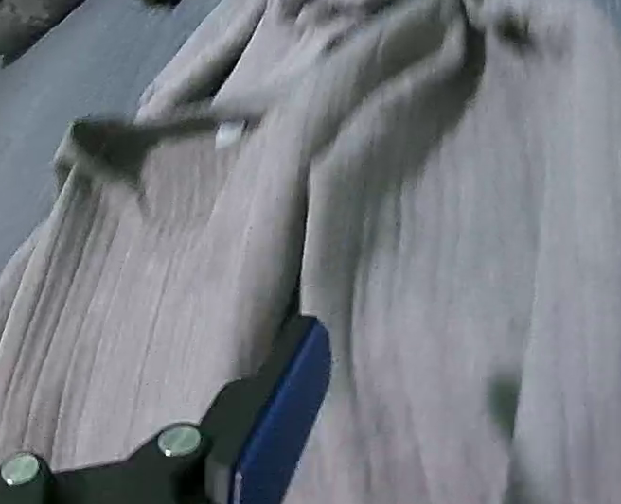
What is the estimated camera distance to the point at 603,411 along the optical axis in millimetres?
118

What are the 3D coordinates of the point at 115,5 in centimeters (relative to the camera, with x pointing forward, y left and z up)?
(71.2, 28.4, 31.3)

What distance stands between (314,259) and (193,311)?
9.2 cm

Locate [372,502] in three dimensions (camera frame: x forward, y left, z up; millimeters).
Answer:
(189, -17, -87)

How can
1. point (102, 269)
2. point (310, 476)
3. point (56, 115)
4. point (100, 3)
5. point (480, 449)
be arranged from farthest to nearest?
point (100, 3)
point (56, 115)
point (102, 269)
point (310, 476)
point (480, 449)

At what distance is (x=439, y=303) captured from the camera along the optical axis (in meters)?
0.200

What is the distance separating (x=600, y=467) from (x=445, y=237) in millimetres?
112

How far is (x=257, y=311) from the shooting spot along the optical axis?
0.224 m

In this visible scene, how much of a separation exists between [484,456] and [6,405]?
1.087ft

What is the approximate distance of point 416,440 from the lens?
18.8cm

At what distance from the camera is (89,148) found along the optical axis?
0.372m

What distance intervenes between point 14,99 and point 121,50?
0.372 metres

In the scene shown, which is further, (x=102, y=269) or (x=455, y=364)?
(x=102, y=269)

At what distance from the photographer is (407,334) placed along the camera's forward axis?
0.203 meters

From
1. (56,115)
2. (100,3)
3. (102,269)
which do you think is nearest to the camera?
(102,269)

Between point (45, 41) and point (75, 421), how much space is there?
79.1 cm

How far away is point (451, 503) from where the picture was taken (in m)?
0.173

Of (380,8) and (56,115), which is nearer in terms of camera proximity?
(380,8)

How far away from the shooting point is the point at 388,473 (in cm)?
19.0

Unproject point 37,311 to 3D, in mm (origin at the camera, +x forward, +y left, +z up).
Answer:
(373, 193, -45)

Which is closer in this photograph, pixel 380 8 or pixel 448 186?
pixel 448 186

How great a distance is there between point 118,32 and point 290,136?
503mm

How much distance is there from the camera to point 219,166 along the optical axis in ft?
1.118
